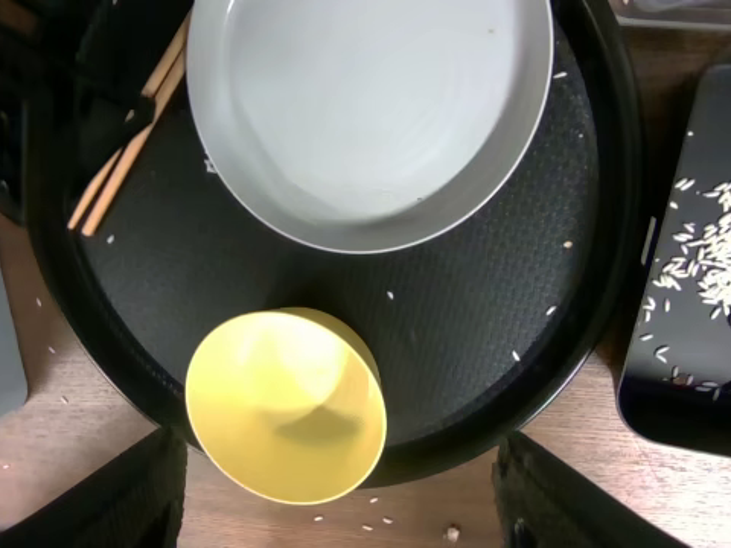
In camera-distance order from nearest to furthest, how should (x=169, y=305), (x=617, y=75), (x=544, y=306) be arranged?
(x=617, y=75) < (x=544, y=306) < (x=169, y=305)

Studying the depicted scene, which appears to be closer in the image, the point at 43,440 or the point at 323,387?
the point at 323,387

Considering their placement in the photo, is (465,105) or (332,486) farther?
(332,486)

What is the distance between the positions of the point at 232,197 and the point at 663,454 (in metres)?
0.293

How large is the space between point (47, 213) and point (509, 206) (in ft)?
0.967

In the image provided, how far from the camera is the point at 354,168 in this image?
277 mm

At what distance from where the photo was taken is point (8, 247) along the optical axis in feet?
1.139

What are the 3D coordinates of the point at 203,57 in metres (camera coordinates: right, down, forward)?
(-0.088, -0.118, 0.262)

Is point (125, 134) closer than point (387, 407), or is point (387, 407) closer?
point (125, 134)

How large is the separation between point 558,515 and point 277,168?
24.7cm

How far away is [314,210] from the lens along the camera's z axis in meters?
0.285

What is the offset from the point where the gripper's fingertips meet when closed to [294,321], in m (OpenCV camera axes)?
(-0.034, -0.008, 0.180)

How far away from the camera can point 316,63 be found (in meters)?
0.265

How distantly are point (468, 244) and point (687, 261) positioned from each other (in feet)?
0.356

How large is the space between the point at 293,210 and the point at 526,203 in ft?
0.419

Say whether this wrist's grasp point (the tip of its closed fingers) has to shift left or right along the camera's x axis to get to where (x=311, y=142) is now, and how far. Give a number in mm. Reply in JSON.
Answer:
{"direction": "left", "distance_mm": 25}

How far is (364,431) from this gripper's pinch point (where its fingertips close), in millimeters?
205

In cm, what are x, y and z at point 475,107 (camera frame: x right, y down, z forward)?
(5.6, -8.6, 25.7)

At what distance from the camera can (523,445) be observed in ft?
0.280

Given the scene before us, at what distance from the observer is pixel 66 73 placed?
0.208m

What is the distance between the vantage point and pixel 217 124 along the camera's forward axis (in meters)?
0.274

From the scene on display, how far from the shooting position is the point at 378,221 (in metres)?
0.281

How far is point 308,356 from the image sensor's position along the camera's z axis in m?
0.311

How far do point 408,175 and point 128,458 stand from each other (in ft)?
0.731

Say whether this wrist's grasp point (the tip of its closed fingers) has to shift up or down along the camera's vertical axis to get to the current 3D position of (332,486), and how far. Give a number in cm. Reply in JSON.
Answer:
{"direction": "down", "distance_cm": 8.7}

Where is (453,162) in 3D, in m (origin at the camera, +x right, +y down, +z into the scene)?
(0.046, -0.060, 0.266)

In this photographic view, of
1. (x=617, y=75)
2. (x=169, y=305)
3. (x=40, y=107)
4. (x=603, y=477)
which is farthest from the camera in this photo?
(x=169, y=305)
